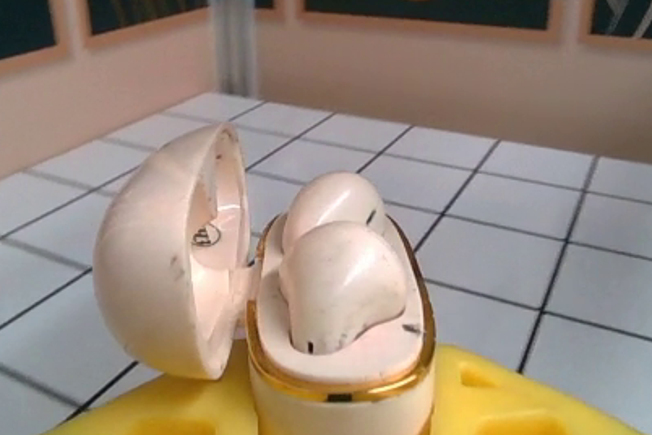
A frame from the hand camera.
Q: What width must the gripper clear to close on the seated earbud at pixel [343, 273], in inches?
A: 0.5 inches
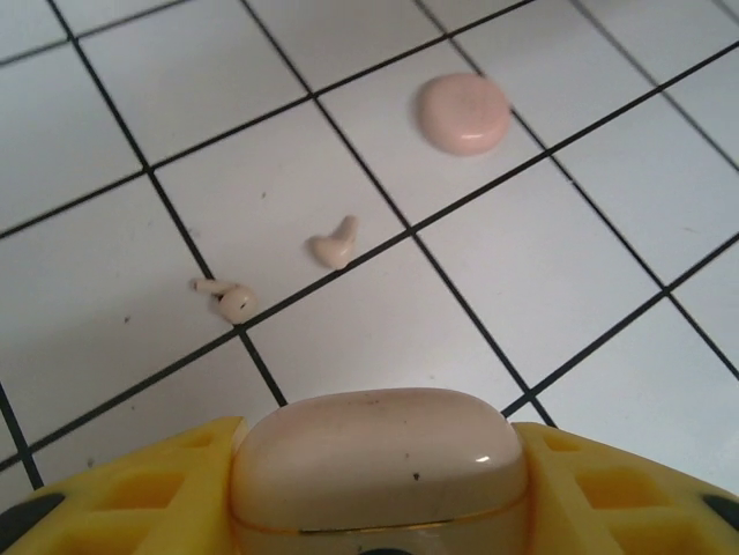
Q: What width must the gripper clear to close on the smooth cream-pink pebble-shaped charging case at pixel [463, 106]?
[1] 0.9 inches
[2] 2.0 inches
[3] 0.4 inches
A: [2] 2.0 inches
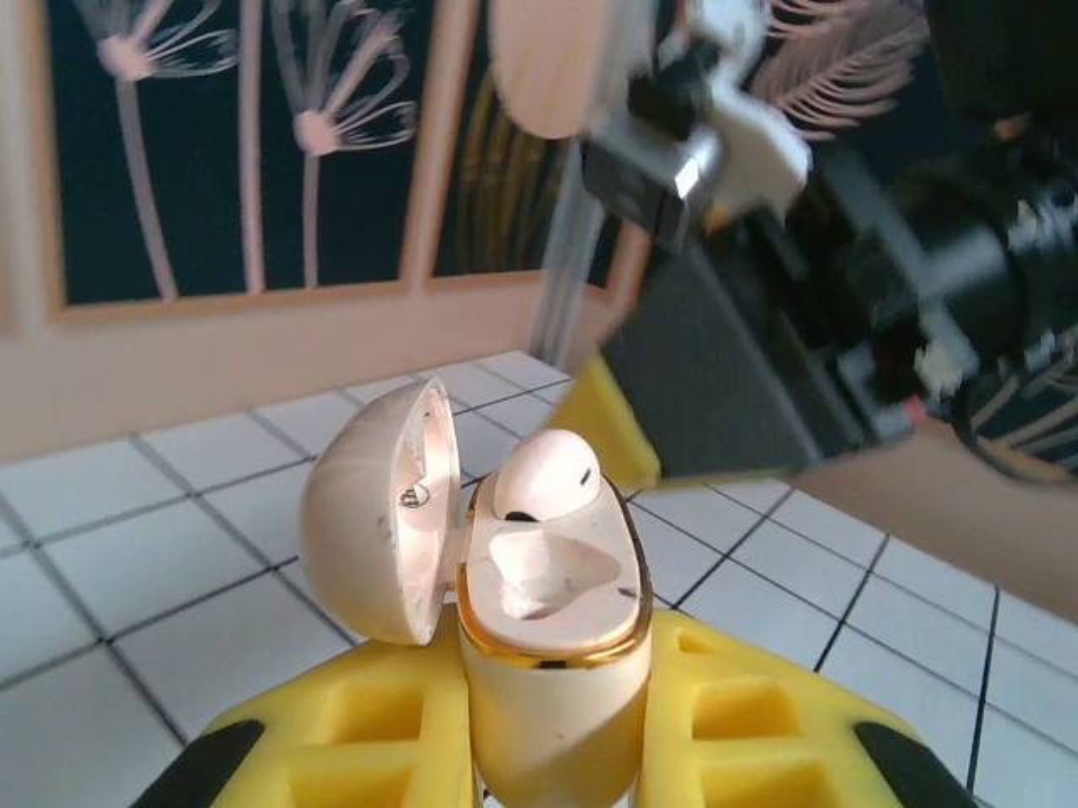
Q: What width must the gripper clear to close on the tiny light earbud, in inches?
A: 0.6 inches
